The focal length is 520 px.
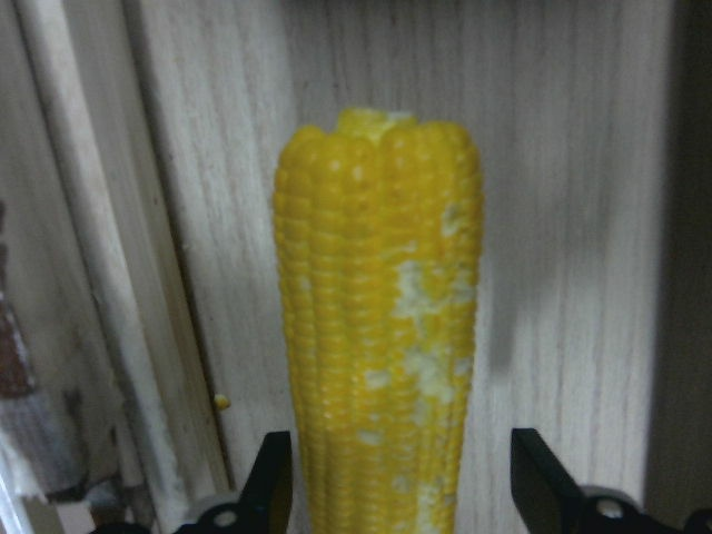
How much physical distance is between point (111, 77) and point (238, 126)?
0.035 metres

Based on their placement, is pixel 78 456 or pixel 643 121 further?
pixel 643 121

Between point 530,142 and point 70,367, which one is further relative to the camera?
point 530,142

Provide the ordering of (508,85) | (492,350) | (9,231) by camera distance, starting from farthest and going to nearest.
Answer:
1. (492,350)
2. (508,85)
3. (9,231)

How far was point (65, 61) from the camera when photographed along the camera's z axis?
103mm

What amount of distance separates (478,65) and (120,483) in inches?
5.67

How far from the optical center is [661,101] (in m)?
0.157

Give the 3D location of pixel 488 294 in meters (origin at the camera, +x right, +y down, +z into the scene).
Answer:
(0.043, 0.008, 0.170)

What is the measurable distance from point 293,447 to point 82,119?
117mm

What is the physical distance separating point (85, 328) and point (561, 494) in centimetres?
11.0

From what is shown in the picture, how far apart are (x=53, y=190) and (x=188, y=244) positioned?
5.2 cm

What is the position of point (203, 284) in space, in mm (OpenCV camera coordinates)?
(-48, 5, 158)

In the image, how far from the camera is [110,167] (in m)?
0.114

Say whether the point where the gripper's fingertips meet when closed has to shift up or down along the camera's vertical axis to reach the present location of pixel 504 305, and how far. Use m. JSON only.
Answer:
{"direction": "up", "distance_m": 0.045}

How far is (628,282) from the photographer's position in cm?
17.3

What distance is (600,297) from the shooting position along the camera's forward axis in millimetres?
174

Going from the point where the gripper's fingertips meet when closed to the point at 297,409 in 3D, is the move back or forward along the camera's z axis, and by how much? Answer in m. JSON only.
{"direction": "back", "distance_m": 0.033}

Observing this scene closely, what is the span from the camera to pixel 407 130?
10.8 centimetres

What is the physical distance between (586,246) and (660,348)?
49mm

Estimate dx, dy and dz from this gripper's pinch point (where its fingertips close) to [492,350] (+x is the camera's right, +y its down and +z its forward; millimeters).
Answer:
(33, -30, 15)

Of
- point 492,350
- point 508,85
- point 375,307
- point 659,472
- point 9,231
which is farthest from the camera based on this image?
point 659,472

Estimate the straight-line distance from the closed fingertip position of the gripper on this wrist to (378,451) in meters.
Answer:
0.041

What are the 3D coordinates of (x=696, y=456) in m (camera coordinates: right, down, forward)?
(0.129, 0.072, 0.196)

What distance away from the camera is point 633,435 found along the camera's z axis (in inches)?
7.54

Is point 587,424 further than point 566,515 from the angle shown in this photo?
Yes

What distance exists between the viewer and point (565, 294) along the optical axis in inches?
6.79

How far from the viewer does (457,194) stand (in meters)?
0.107
